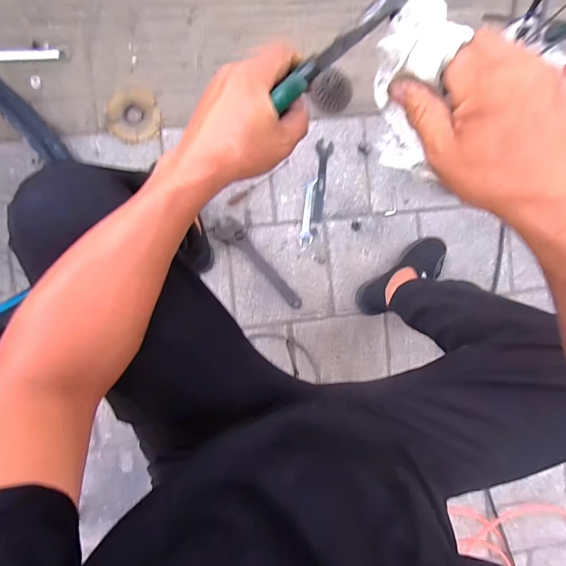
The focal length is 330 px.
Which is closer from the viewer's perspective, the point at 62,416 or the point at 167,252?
the point at 62,416

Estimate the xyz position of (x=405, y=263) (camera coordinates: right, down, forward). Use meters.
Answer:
(0.311, -0.049, 0.846)

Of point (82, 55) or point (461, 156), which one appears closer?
point (461, 156)

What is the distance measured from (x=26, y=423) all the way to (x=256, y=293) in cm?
63.2

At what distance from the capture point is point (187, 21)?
2.520ft

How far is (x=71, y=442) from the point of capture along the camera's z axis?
0.763 ft

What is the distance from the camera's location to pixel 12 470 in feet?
0.660

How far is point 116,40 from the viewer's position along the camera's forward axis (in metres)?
0.750

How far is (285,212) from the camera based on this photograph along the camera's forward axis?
827 mm

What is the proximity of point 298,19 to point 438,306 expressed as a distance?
0.743 meters

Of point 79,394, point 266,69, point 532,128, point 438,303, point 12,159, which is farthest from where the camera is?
point 12,159

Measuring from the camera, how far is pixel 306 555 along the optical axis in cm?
20.8

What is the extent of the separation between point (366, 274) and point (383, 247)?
8.2 centimetres

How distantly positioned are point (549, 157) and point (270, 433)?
1.079 ft

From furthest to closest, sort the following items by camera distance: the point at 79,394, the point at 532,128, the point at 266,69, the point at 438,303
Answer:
1. the point at 438,303
2. the point at 266,69
3. the point at 79,394
4. the point at 532,128

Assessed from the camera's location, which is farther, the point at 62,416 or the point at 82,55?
the point at 82,55

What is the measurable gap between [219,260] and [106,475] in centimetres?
58.9

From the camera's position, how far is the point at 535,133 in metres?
0.211

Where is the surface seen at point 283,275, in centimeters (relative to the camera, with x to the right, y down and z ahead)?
(0.2, -1.8, 83.9)

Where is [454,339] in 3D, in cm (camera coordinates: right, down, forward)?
(30.9, 10.1, 60.0)

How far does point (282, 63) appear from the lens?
286mm

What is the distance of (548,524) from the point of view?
97.4 cm

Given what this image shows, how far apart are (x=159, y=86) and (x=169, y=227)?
2.162 feet
